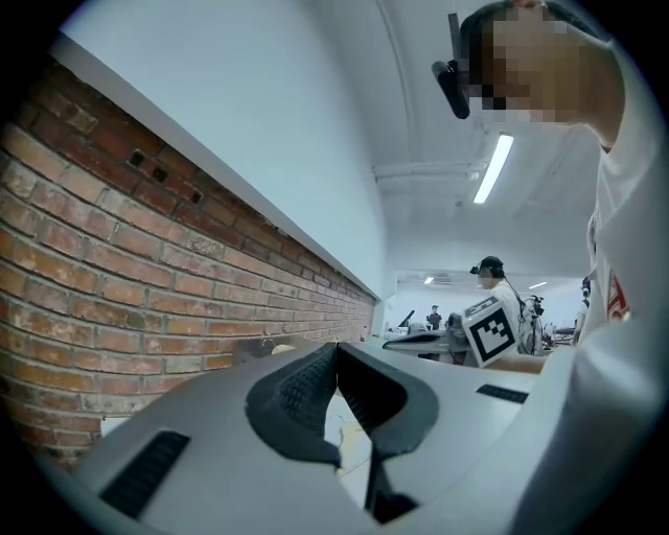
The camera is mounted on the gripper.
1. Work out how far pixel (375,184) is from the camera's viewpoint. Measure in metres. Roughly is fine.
~1.87 metres.
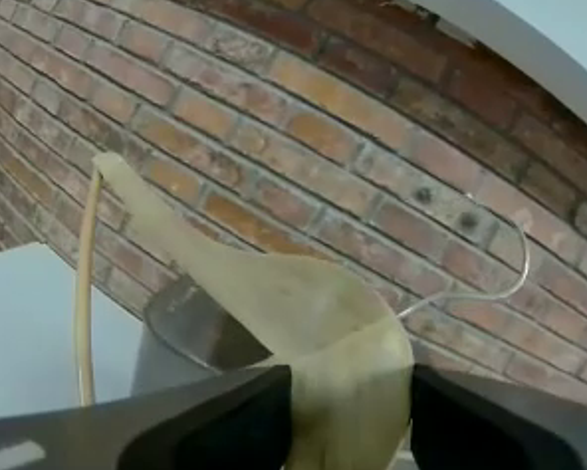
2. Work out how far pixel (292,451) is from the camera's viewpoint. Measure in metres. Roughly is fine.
~0.10 metres.
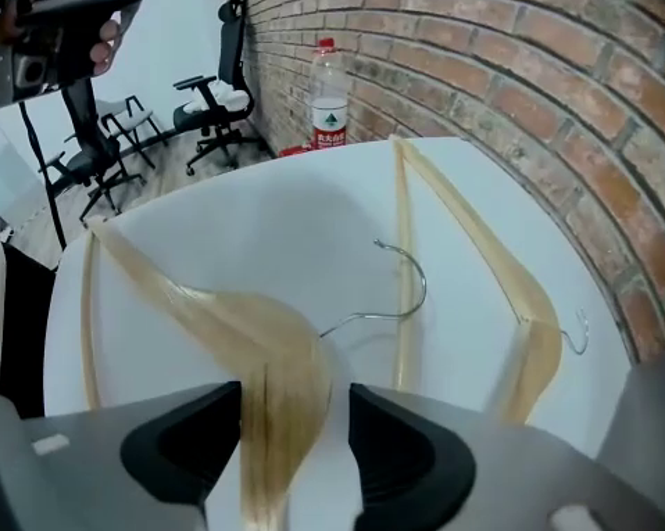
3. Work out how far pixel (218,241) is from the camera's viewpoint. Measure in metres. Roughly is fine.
~0.15 metres.
